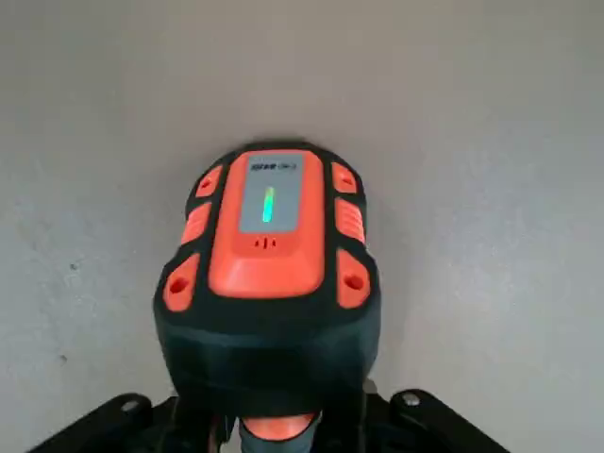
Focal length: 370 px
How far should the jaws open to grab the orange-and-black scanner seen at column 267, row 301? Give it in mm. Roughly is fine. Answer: 65 mm
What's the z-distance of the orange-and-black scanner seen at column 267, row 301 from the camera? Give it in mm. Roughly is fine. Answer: 100 mm
